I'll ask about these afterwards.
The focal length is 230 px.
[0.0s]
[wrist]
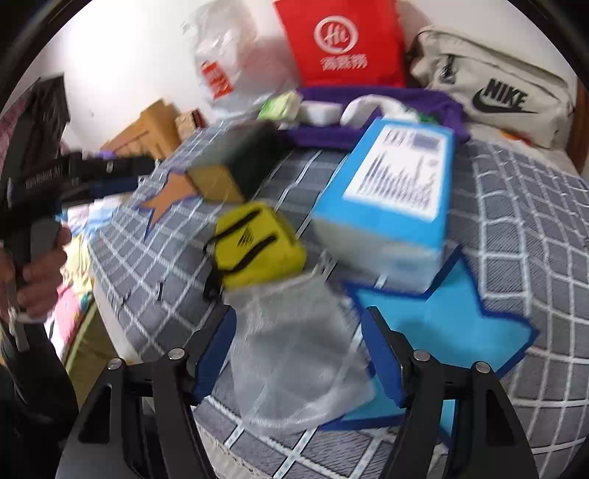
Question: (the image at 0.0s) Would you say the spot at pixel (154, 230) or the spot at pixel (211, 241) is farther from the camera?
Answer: The spot at pixel (154, 230)

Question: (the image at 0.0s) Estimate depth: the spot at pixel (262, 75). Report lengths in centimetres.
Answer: ~38.4 cm

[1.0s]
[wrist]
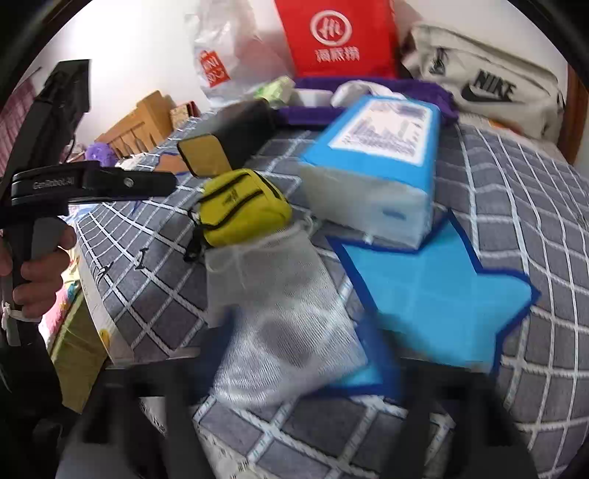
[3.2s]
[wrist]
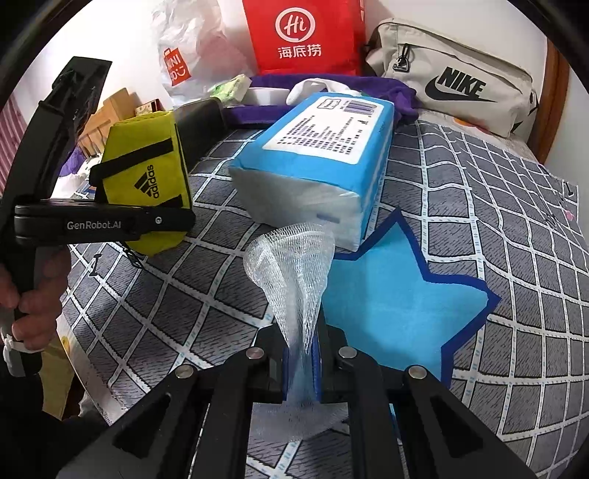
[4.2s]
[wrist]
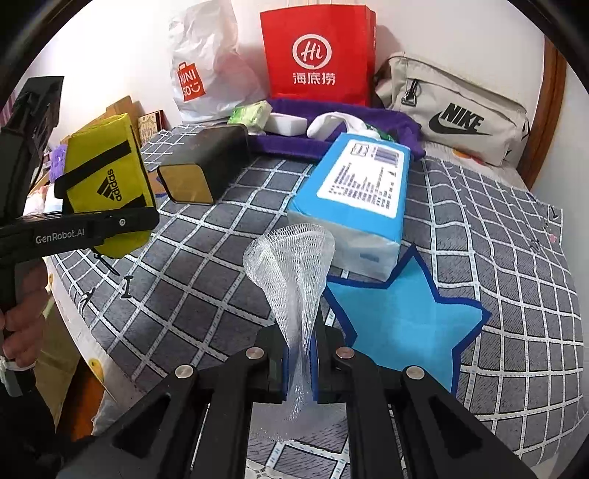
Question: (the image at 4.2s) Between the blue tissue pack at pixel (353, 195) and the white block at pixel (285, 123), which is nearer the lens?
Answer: The blue tissue pack

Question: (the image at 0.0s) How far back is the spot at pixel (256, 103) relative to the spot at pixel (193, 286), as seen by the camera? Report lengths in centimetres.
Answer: ~22.5 cm

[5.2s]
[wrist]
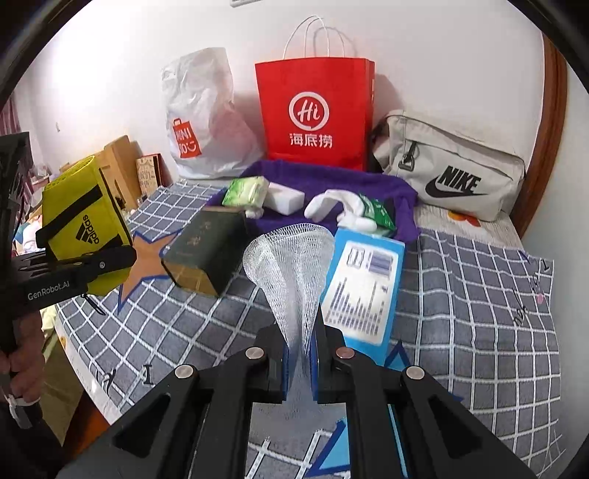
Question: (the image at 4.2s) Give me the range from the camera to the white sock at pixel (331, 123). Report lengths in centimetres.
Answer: ~31.1 cm

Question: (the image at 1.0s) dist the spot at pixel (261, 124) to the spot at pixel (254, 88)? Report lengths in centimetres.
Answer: ~26.2 cm

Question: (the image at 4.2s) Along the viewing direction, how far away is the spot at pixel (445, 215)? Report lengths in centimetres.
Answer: ~22.4 cm

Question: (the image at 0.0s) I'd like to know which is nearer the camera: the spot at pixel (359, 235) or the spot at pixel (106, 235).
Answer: The spot at pixel (359, 235)

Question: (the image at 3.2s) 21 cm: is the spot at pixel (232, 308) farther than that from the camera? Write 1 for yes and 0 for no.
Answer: 0

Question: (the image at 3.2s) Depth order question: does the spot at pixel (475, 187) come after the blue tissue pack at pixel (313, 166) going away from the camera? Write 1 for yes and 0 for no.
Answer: 1

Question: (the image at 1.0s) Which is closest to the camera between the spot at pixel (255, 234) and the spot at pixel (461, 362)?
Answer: The spot at pixel (461, 362)

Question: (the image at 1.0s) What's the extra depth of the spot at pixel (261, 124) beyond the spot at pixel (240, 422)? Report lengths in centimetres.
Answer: ~17.3 cm

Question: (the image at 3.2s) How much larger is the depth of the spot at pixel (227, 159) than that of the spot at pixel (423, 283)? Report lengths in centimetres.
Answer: ~11.2 cm

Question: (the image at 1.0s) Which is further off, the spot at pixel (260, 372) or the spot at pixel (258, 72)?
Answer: The spot at pixel (258, 72)

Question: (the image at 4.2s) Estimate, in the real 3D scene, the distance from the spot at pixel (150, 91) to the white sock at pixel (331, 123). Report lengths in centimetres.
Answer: ~84.3 cm

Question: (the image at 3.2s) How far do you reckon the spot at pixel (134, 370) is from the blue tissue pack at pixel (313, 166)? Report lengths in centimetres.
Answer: ~18.2 cm

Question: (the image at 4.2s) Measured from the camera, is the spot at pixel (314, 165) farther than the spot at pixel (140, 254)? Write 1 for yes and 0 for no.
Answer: 1

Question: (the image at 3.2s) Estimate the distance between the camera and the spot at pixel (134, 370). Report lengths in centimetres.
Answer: ~11.2 cm

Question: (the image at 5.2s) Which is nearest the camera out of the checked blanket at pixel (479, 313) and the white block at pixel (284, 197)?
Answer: The checked blanket

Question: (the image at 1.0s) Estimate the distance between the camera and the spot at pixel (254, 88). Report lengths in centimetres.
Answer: ~42.5 cm

